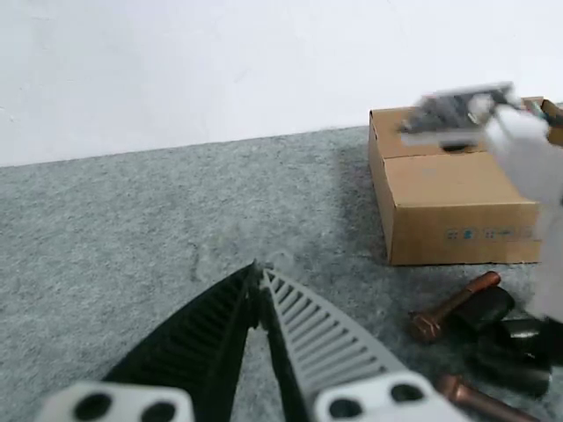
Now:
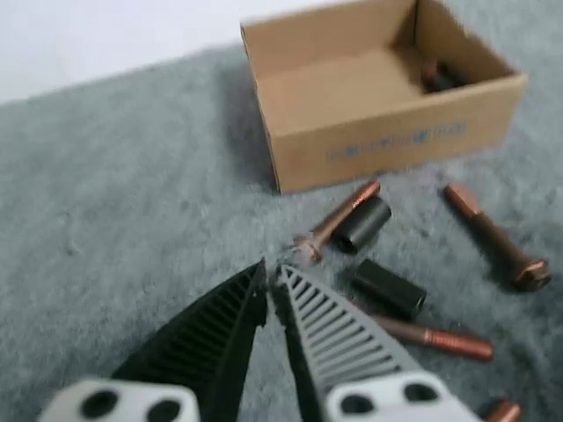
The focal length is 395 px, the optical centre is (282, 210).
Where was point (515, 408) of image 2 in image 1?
out of view
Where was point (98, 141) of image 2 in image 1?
[227, 191]
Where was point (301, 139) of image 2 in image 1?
[424, 216]
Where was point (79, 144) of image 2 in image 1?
[210, 192]
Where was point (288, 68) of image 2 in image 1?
[403, 155]
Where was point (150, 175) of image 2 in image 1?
[269, 227]
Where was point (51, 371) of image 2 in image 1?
hidden
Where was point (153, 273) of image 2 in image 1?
hidden
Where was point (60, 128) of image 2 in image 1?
[195, 177]
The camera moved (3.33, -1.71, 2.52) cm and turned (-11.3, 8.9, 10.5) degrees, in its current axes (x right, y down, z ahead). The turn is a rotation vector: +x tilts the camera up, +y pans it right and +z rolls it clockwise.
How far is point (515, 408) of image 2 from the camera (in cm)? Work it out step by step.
Same point in image 1: out of view, so can't triangulate
Estimated depth ≈ 16.3 cm
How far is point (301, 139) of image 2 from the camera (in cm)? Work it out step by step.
Same point in image 1: (424, 216)
Lens distortion: small
With the camera's turn undone = (424, 216) rotated by (11.3, -8.9, -10.5) degrees = (352, 119)
Disparity in x = 352 - 301 = 51 px
Pixels from centre = 352 - 282 = 70 px
Depth = (focal length * move right - pixels from centre * move ahead) / disparity = (395 * 3.33 - 70 * 2.52) / 51 = (1315.35 - 176.4) / 51 = 1138.95 / 51 = 22.3 cm
